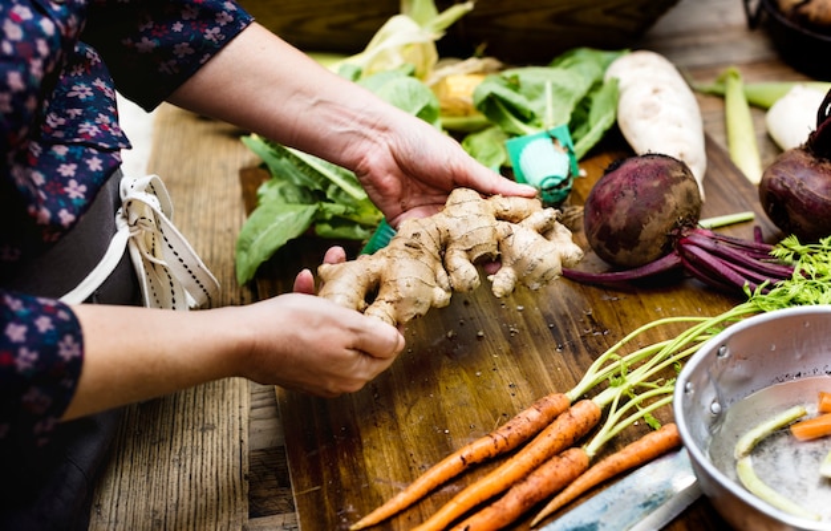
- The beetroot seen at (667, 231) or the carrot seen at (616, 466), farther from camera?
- The more distant is the beetroot.
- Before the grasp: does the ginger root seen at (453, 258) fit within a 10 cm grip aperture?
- yep
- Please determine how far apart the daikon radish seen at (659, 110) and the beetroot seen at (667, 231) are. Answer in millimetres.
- I'd say 199 mm.
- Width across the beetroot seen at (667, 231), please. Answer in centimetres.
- Around 9.1 cm across.
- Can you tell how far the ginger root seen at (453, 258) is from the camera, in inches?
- About 37.0 in.
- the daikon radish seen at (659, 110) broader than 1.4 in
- yep
